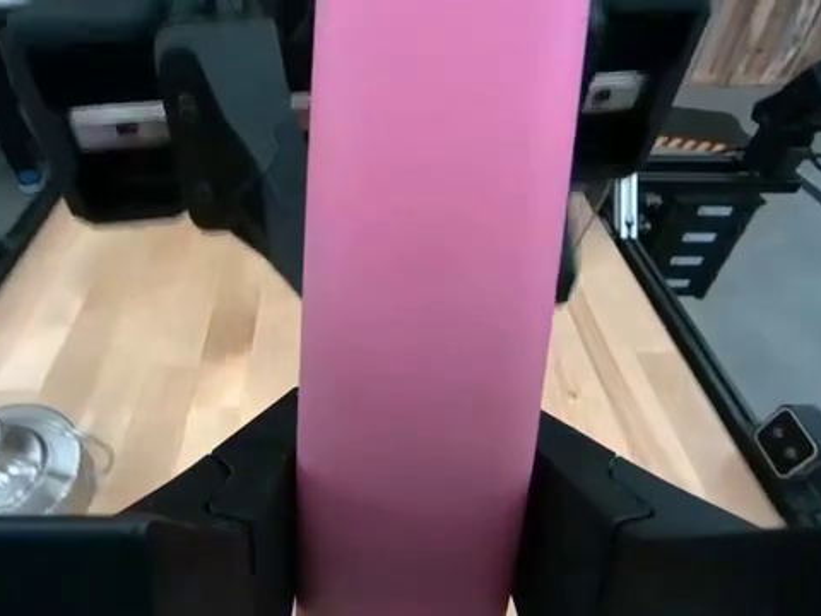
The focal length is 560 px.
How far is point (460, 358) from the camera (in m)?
0.065
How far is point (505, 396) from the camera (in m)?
0.067
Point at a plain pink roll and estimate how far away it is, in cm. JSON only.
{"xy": [447, 77], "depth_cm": 5.8}
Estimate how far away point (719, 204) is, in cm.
77.0
